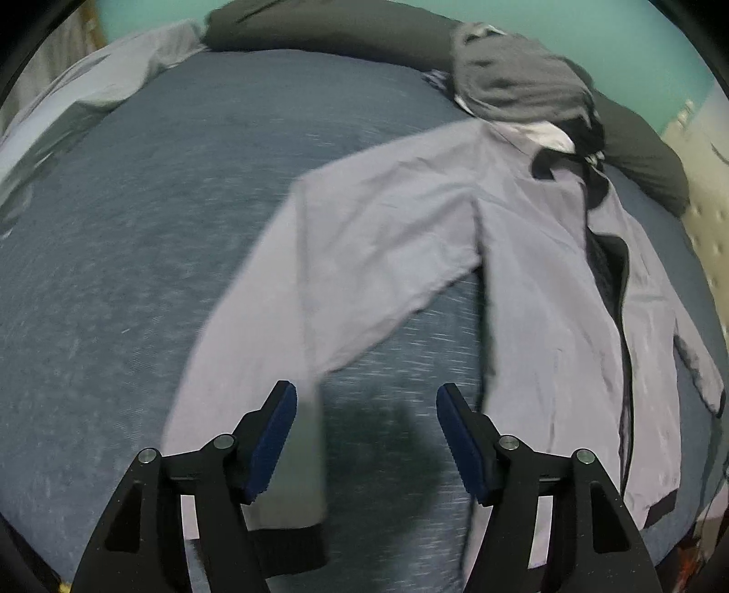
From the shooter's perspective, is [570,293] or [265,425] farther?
[570,293]

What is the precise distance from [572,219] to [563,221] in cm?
1.6

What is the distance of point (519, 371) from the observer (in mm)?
212

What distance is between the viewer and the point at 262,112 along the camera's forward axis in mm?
369

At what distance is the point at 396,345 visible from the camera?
0.23m

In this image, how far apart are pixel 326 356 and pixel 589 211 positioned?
0.53 meters

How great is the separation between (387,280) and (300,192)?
12.1 centimetres

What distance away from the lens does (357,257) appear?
241mm

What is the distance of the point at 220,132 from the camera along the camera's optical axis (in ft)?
1.09

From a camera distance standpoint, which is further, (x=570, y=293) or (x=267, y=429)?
(x=570, y=293)

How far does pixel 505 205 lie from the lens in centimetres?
29.9

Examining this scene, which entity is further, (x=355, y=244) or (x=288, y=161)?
(x=288, y=161)

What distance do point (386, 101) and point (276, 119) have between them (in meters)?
0.21

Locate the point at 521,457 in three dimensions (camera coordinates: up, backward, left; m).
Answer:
(-0.044, -0.064, -0.046)

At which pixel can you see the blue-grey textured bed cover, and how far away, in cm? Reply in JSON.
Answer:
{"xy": [136, 255], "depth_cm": 22.0}

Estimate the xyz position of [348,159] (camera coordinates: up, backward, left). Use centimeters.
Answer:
(16.7, -28.9, 1.7)

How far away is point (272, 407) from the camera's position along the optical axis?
95mm

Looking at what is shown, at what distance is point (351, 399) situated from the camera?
0.21 meters
